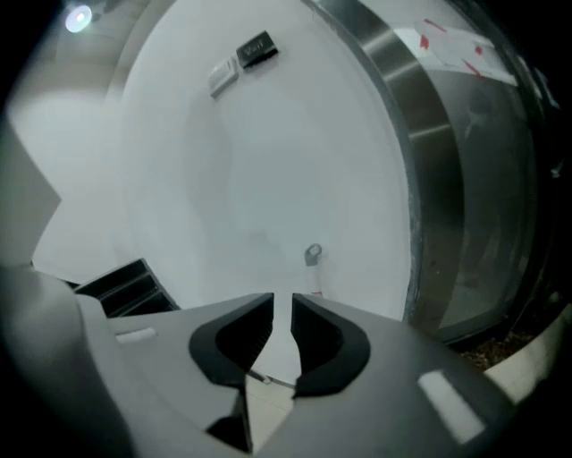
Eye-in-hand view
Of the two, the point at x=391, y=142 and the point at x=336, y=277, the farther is the point at x=336, y=277.
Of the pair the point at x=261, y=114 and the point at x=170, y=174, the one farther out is the point at x=170, y=174.
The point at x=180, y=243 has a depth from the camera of 421 millimetres.
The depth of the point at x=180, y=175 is 327 millimetres.
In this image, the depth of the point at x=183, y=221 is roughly 376 millimetres.
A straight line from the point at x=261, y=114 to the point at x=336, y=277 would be 329 millimetres long.
